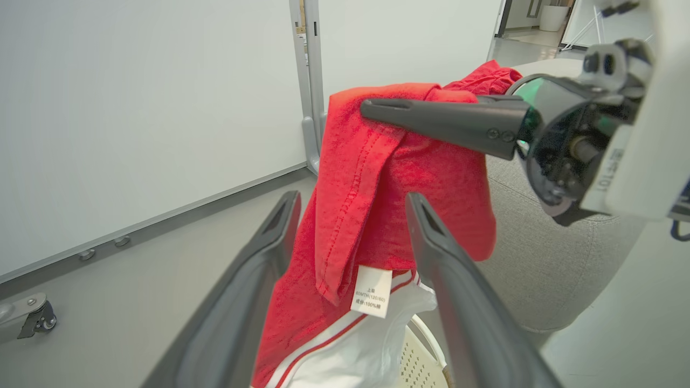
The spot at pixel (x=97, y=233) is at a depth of 68.2 cm.
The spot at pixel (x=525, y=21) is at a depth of 368.1 cm.
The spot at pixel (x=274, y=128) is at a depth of 84.4 cm.
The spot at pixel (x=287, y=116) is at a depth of 84.7 cm.
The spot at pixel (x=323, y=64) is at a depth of 82.8 cm.
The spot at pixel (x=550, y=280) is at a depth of 38.5 cm.
